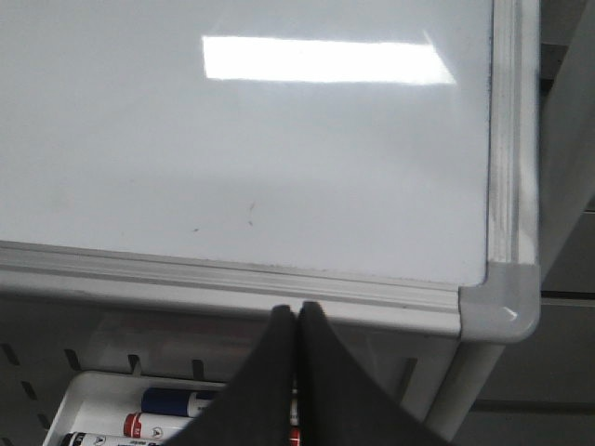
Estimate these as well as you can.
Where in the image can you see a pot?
no pot in view
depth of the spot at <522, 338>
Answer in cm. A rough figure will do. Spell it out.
eighteen centimetres
